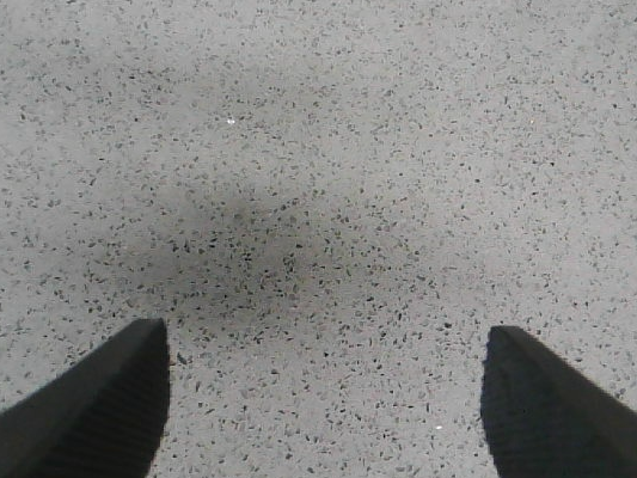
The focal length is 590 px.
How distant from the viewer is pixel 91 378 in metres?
0.089

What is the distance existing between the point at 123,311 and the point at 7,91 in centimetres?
12.7

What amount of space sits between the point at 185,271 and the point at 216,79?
0.102m

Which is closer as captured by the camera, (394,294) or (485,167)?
(394,294)

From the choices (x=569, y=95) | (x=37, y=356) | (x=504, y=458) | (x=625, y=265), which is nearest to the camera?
(x=504, y=458)

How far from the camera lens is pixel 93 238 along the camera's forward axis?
272 mm

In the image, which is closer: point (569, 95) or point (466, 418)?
point (466, 418)

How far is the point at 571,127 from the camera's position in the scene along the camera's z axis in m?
0.305

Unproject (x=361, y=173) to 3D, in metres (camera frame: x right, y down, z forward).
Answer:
(0.021, -0.032, 0.289)

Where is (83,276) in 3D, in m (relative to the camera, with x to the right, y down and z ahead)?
(-0.105, 0.017, 0.266)

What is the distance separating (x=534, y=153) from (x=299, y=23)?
0.464 ft

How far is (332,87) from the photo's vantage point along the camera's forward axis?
0.996ft

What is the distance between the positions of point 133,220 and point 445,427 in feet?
0.549

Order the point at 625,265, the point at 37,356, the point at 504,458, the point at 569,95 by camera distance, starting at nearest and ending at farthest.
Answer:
1. the point at 504,458
2. the point at 37,356
3. the point at 625,265
4. the point at 569,95

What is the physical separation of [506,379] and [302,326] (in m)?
0.164

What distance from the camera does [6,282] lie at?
0.263 metres

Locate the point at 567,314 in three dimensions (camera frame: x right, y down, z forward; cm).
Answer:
(11.5, 3.5, 27.3)

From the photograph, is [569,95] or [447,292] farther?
[569,95]

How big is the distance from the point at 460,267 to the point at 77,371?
0.213m

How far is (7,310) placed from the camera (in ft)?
0.851

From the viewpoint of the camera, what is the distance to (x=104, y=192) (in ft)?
0.914

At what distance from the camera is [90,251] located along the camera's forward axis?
0.884ft

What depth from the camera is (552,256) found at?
28.2 centimetres
